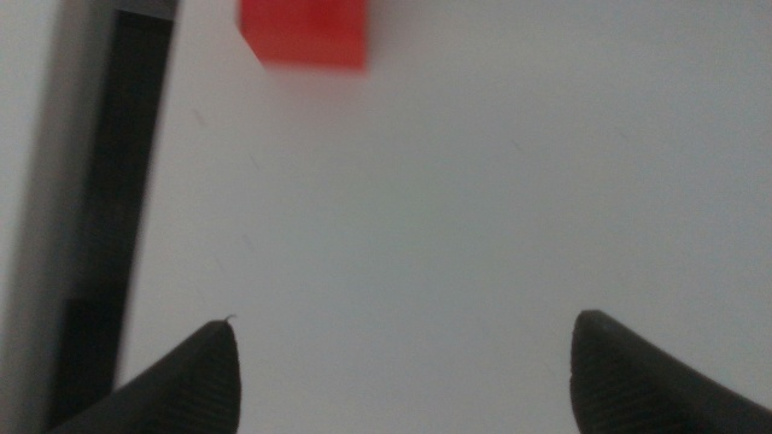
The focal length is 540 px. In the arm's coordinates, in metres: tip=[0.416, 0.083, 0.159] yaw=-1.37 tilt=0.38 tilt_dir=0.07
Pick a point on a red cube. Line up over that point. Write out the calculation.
Red cube: at (305, 34)
Where the gripper would land: (383, 274)
Error right in the image ~ -0.028 m
Error up in the image ~ 0.106 m
Image right, in the arm's axes = (cos(yaw), sin(yaw)) = (cos(-1.37), sin(-1.37)) = (0.199, -0.980)
Image up, in the arm's axes = (-sin(yaw), cos(yaw)) = (0.980, 0.199)
Move = error right * image right + error up * image up = -0.028 * (0.199, -0.980) + 0.106 * (0.980, 0.199) = (0.098, 0.049) m
Goal = tip + move = (0.416, 0.083) + (0.098, 0.049) = (0.514, 0.132) m
Length of the move = sqrt(0.098**2 + 0.049**2) = 0.110 m
Lined up to begin with (within 0.02 m)? 0.110 >= 0.02, so no
